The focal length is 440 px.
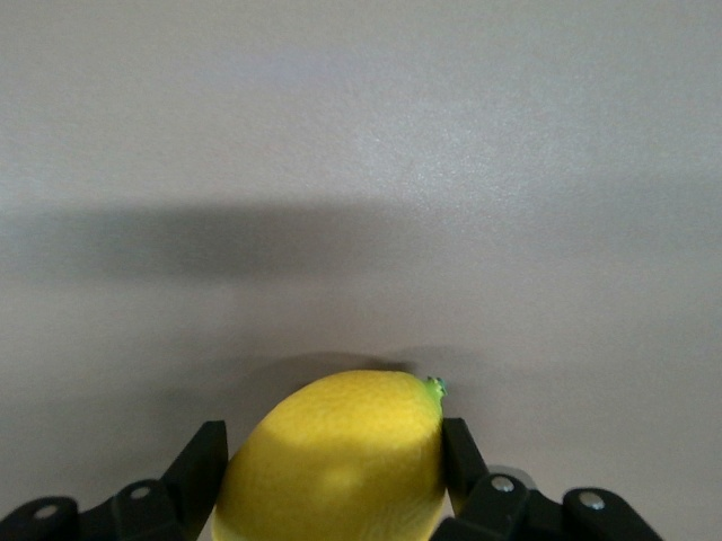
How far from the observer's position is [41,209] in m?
0.16

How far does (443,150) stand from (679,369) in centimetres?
13.2

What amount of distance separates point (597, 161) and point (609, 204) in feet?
0.06

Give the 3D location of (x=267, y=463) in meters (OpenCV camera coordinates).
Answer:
(-0.027, 0.055, 0.124)

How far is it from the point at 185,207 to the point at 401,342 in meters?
0.10

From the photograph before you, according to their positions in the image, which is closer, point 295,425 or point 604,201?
point 295,425

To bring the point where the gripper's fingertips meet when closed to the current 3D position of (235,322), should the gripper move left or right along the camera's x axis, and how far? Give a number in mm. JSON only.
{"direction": "left", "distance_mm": 39}

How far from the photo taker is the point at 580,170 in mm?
163

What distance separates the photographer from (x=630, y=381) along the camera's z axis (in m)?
0.18

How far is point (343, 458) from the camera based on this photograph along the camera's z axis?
0.395 feet

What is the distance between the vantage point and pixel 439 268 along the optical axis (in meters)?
0.17

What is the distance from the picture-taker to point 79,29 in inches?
5.82

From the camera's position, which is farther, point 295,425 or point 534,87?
point 534,87

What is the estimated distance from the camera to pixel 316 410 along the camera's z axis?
0.13m

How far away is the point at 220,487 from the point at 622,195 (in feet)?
0.58

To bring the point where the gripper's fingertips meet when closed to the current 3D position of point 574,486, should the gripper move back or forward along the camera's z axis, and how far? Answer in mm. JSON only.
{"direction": "forward", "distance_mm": 21}

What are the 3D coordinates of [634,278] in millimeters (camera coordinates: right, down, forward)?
(107, 3, 171)

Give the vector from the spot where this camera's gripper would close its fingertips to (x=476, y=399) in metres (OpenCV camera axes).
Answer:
(0.056, -0.008, 0.013)

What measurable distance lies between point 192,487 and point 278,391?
56 mm

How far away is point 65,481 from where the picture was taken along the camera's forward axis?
17.5cm

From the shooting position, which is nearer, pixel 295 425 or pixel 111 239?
pixel 295 425

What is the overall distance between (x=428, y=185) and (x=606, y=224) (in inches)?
2.80

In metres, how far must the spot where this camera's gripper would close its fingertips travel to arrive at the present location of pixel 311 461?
0.04

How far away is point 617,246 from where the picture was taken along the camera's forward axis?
168 mm

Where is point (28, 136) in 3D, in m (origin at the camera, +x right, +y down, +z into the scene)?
(-0.119, -0.048, 0.153)
